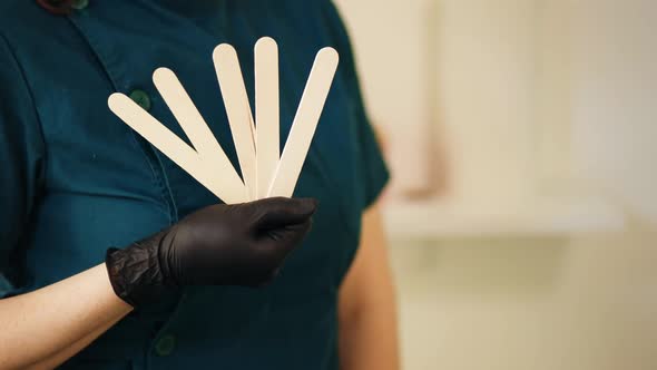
> what depth is the black latex glove at
[A] 71.6 cm
[B] 114.4 cm
[C] 44.9 cm
A
> How far off is the black latex glove at (213, 249) from the spot at pixel (134, 29)?
[A] 21.3 cm
[B] 32.0 cm
A
> How far into the scene is the spot at pixel (71, 303), counting from the camera?
[A] 145.9 cm
[B] 35.4 cm
[C] 296.0 cm
[D] 71.9 cm
D
> Q: distance between the spot at pixel (167, 265) and the spot at pixel (204, 69)?
[A] 10.8 cm
[B] 35.5 cm
[C] 64.6 cm
[D] 19.6 cm
D
> Is the spot at pixel (204, 69) less than 40 cm from the camera?
[A] Yes
[B] No
B
